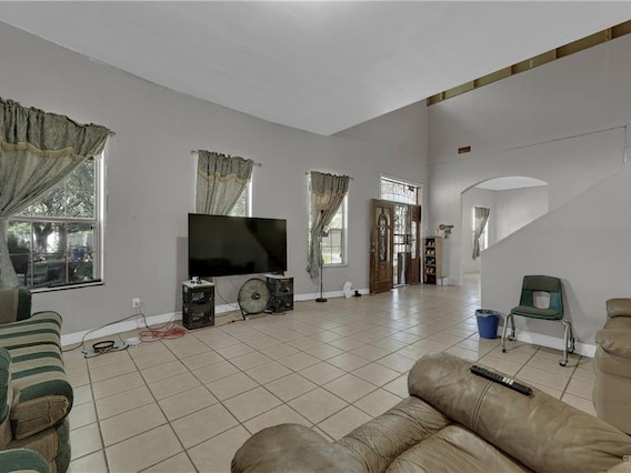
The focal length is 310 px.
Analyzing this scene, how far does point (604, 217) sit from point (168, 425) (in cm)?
441

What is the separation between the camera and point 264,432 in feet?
3.21

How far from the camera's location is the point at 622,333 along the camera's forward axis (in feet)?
6.18

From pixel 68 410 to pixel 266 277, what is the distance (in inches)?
143

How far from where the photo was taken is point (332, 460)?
0.85 metres

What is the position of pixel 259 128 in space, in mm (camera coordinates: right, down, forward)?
(-952, -1863, 5319)

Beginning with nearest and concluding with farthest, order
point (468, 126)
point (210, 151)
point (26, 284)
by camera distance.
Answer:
point (26, 284)
point (210, 151)
point (468, 126)

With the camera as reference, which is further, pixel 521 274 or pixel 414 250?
pixel 414 250

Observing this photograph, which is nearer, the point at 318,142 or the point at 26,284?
the point at 26,284

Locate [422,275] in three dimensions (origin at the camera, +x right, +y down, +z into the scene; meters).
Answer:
(2.95, 1.08, 8.22)

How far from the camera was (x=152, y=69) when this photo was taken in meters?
3.92

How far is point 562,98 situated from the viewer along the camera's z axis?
5.87 m

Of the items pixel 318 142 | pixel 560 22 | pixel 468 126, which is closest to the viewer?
pixel 560 22

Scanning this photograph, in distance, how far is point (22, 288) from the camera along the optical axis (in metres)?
3.15

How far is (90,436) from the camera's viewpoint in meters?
2.05

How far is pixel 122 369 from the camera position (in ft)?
9.85

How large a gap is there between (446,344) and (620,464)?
9.30ft

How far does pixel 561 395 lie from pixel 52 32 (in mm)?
5920

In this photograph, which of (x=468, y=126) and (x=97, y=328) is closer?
(x=97, y=328)

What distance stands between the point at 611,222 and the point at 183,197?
524 centimetres

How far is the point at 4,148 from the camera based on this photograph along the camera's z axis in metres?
3.24

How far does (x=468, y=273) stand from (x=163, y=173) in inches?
403

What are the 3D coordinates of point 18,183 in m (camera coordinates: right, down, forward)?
(-3.04, -0.54, 3.31)
